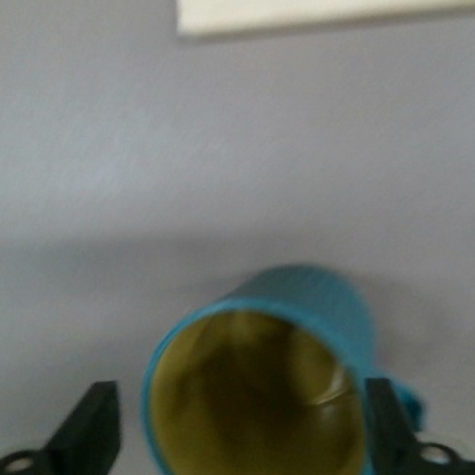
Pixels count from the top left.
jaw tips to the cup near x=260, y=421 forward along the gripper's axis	2.6 inches.
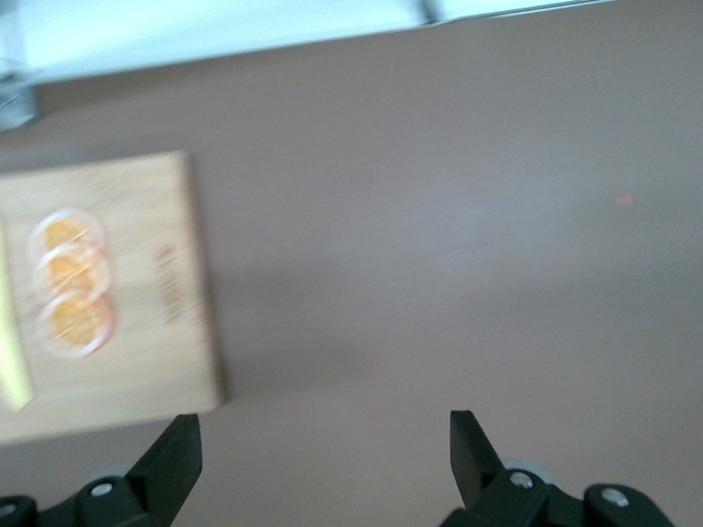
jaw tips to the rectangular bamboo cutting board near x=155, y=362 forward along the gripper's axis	8.6 inches.
